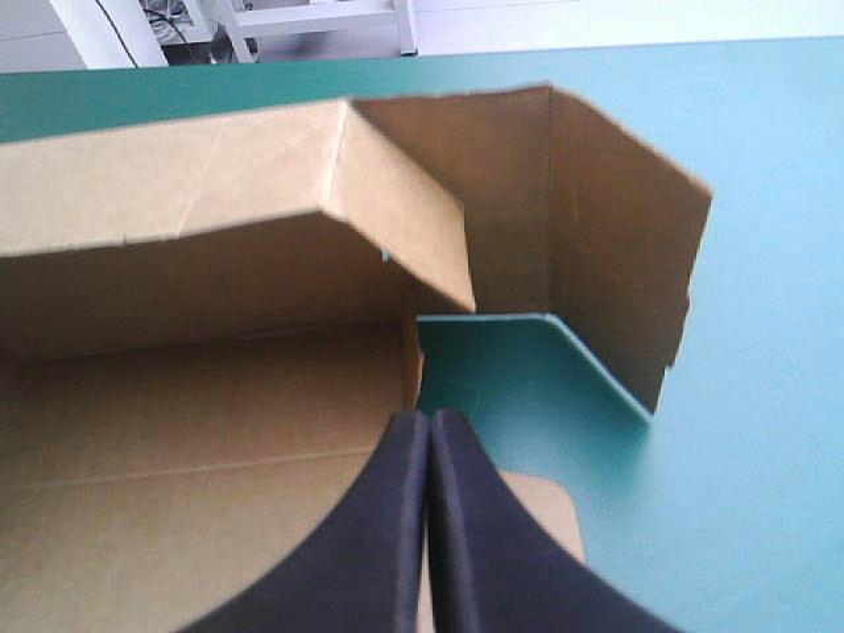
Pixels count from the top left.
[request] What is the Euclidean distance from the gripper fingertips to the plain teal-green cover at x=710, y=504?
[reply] about 0.300 m
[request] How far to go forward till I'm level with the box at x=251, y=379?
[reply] about 0.287 m
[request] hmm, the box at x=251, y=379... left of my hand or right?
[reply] left
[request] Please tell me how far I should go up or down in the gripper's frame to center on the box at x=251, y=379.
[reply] down 0.142 m
